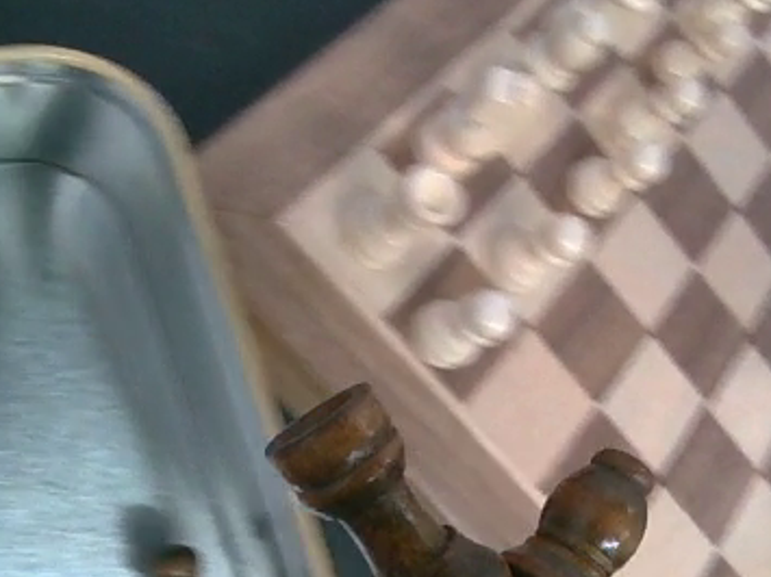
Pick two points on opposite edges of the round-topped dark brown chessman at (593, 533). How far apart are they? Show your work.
Real size ≈ 1.1 cm
Edges: (548, 500), (626, 558)
Apparent size = √((626 − 548)² + (558 − 500)²) = 97 px
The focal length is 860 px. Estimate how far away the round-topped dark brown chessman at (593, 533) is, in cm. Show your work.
Distance from the camera = focal length × real size ÷ apparent size = 860 × 1.1 ÷ 97 = 9.8 cm
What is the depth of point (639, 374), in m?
0.24
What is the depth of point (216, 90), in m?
0.22
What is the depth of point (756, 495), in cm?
25.9
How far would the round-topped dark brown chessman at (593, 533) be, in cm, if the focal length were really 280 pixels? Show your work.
Distance from the camera = focal length × real size ÷ apparent size = 280 × 1.1 ÷ 97 = 3.2 cm
